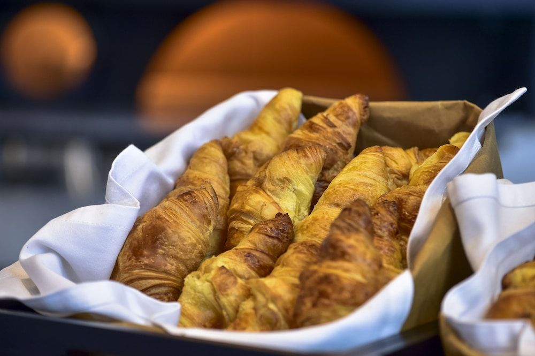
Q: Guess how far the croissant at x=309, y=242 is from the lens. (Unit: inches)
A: It's about 22.6 inches away.
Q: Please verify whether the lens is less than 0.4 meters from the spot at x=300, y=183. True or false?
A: False.
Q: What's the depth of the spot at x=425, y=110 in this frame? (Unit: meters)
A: 0.709 meters, roughly.
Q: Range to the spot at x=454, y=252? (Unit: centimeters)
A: Depth: 56.3 centimeters.
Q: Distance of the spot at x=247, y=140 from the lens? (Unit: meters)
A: I'd estimate 0.722 meters.
